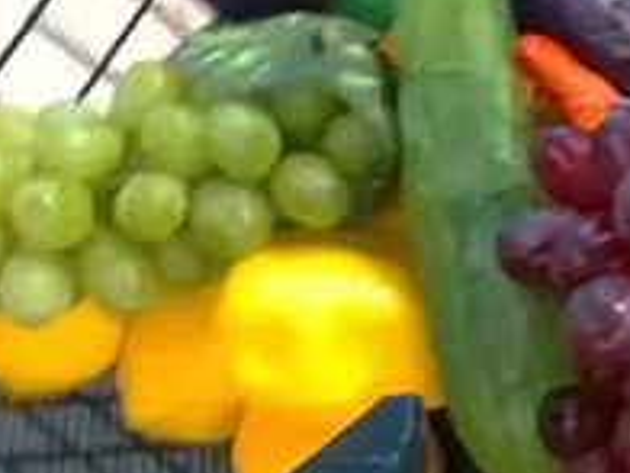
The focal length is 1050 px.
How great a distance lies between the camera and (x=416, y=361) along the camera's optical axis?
10.26 inches

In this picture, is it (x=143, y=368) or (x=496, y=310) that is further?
(x=143, y=368)

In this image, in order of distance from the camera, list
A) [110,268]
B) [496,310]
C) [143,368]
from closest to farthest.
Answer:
[496,310]
[110,268]
[143,368]

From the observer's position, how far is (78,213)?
270 millimetres

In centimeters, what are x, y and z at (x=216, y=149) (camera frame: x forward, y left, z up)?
(26.6, 2.3, 2.1)

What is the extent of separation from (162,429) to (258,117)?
0.355 ft

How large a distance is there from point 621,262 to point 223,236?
0.356 ft

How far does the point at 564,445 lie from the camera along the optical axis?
21.2cm

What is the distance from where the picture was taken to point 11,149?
10.70 inches

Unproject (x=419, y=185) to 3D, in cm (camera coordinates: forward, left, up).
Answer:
(25.3, -2.6, 1.2)

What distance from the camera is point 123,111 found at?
0.280 metres

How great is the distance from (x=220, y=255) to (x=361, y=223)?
3.7 centimetres

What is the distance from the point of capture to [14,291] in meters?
0.272

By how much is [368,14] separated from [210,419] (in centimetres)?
12.8

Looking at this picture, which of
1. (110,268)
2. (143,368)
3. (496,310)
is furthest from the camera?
(143,368)

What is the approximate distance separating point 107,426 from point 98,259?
11.4 centimetres

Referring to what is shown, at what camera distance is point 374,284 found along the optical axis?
0.260 metres

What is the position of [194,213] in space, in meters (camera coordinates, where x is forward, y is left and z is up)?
(0.272, 0.029, 0.006)

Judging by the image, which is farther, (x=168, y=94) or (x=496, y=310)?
(x=168, y=94)

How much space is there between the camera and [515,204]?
238 mm

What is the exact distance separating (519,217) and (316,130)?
0.220 ft

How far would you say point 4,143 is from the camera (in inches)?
10.74
